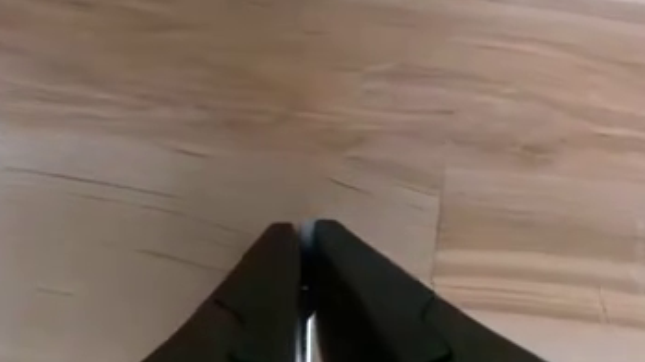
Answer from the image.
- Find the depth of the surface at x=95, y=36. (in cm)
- 9.4cm.
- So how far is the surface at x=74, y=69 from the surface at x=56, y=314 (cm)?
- 4.3cm.
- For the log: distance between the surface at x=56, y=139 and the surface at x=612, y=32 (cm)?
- 9.5cm.
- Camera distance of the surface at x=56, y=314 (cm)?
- 10.0cm.
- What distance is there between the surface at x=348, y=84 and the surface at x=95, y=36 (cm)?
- 4.3cm.
